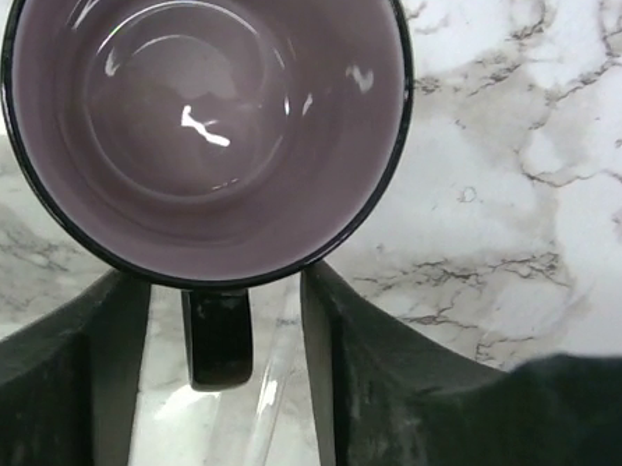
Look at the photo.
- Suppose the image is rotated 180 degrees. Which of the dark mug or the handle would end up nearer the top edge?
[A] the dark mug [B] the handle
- [B] the handle
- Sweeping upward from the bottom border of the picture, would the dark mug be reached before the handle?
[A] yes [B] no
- [B] no
